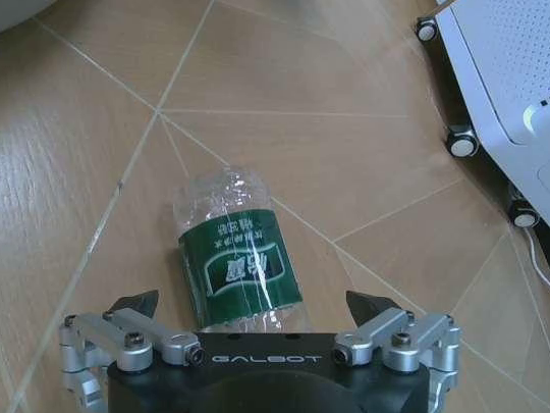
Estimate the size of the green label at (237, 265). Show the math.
Real size ≈ 5.9 cm
Opposite edges: (187, 279), (286, 252)
Size in the image = √((286 - 187)² + (279 - 252)²) = 103 px
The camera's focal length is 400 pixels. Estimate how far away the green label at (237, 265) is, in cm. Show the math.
Distance = focal length × real size / size in the image = 400 × 5.9 / 103 = 22.9 cm
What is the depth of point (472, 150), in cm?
78.9
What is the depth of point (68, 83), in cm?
25.6
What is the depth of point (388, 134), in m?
0.613
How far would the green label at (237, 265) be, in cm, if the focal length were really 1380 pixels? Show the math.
Distance = focal length × real size / size in the image = 1380 × 5.9 / 103 = 79.0 cm
